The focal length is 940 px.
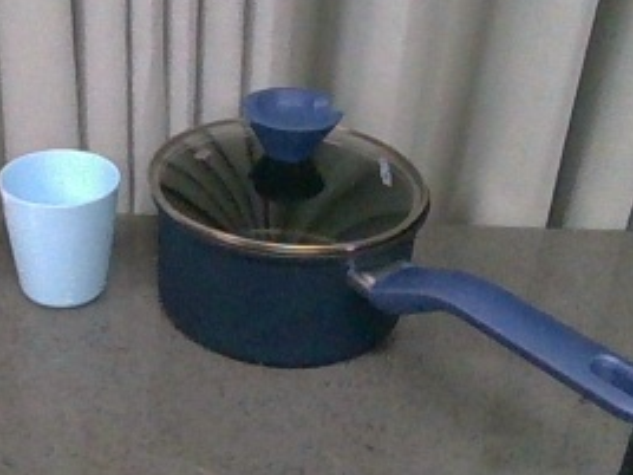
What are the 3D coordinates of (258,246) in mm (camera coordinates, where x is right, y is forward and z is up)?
(-32, 514, -5)

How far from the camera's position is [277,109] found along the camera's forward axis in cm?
57.1

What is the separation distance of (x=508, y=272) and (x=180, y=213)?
0.846 feet

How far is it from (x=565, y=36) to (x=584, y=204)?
14.8 centimetres

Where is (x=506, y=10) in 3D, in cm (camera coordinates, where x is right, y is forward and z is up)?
(12.8, 68.2, 15.7)

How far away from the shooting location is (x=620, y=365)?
422 millimetres

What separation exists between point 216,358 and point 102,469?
116 millimetres

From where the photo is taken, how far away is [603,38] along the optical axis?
0.693m

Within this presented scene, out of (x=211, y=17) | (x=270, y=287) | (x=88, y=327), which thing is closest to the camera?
(x=270, y=287)

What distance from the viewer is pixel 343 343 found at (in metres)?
0.564

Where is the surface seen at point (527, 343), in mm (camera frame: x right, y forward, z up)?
(92, 444, -47)

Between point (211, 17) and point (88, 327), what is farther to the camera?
point (211, 17)

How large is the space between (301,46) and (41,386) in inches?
12.07

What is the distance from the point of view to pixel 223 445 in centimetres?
49.9

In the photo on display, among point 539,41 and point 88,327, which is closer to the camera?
point 88,327

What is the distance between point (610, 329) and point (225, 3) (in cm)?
32.6

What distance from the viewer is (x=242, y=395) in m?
0.537

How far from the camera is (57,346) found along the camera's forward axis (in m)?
0.556

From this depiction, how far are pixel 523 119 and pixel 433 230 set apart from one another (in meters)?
0.104

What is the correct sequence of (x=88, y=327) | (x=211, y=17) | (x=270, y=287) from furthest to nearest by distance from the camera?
(x=211, y=17) > (x=88, y=327) > (x=270, y=287)

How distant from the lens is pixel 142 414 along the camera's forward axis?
1.679 ft

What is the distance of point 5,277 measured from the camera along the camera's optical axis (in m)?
0.616
